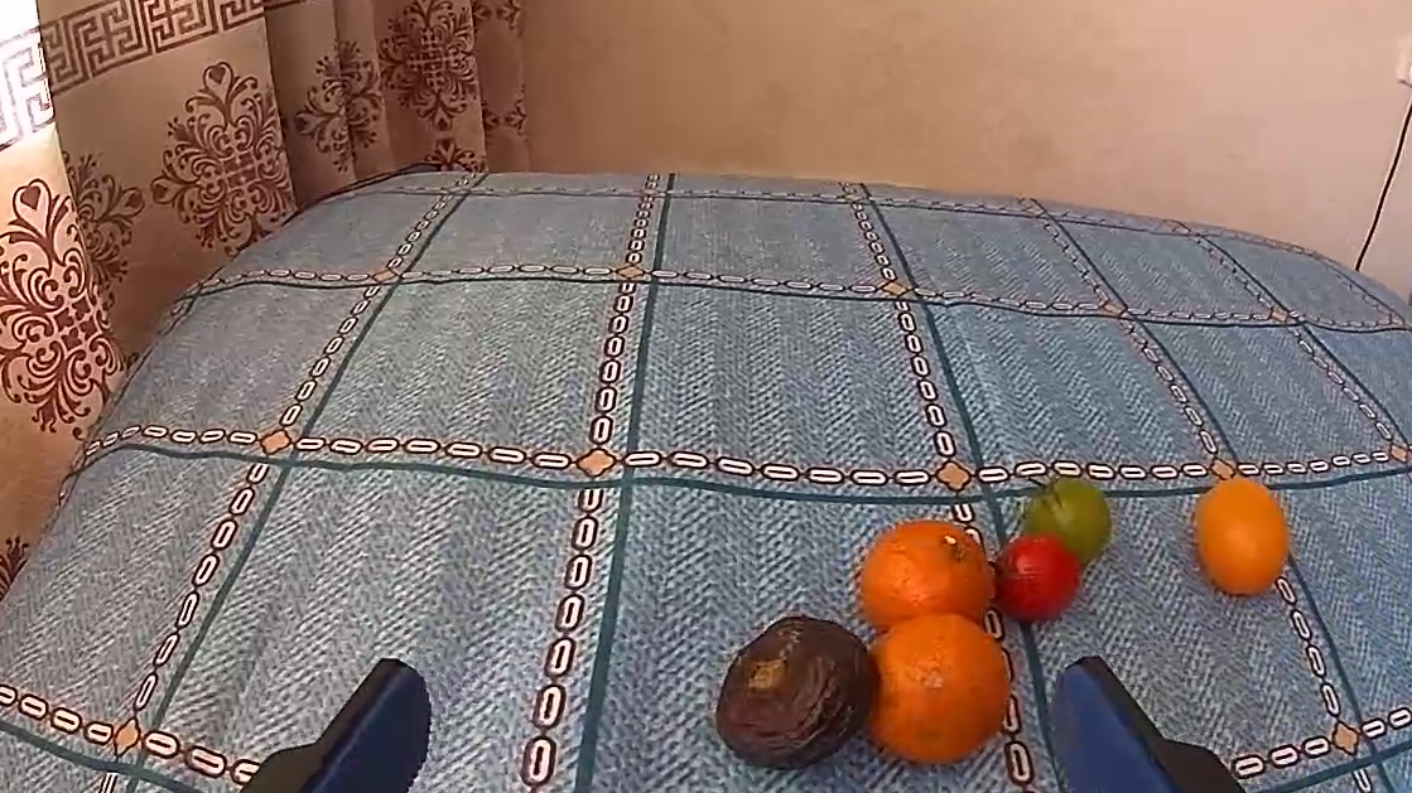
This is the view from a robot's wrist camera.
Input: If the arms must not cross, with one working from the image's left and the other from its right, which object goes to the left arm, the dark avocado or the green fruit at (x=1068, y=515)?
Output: the dark avocado
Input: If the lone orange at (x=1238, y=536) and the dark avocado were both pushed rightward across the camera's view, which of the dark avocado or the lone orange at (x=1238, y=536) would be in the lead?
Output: the lone orange
